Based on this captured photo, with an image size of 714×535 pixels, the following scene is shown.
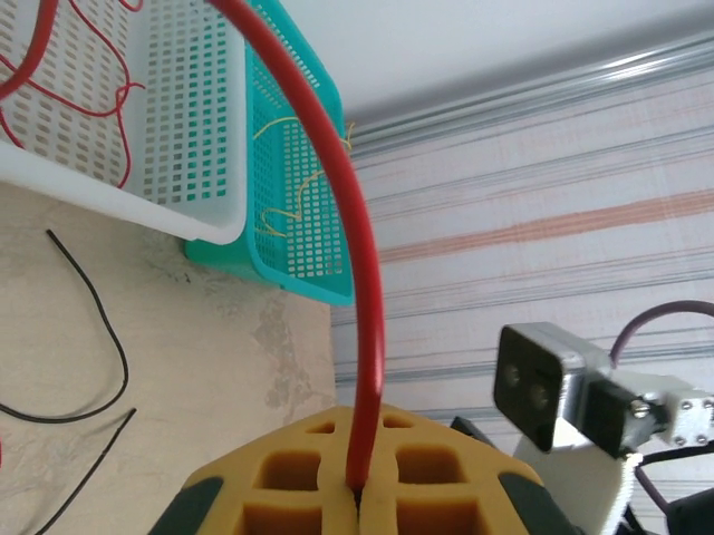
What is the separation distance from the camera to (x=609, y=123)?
0.742 metres

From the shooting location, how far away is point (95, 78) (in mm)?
373

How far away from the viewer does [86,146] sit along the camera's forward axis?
0.354m

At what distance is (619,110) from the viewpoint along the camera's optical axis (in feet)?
2.426

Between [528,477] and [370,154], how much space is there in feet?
2.865

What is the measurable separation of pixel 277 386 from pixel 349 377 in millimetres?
263

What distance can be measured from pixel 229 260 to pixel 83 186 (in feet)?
0.608

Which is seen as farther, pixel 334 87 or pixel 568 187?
pixel 568 187

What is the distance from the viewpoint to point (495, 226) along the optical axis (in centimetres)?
78.2

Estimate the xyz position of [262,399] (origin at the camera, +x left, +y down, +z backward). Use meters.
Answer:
(0.113, 0.170, -0.546)

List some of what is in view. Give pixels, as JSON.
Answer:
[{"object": "red cable", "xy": [373, 334]}]

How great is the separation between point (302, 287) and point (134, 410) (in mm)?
194

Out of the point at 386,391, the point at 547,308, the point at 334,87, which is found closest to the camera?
the point at 334,87

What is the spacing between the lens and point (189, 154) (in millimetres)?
395

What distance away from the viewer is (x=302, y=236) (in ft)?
2.090

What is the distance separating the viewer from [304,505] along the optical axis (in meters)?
0.059

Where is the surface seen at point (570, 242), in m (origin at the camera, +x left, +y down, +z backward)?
(-0.370, -0.038, -0.733)

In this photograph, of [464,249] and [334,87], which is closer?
[334,87]
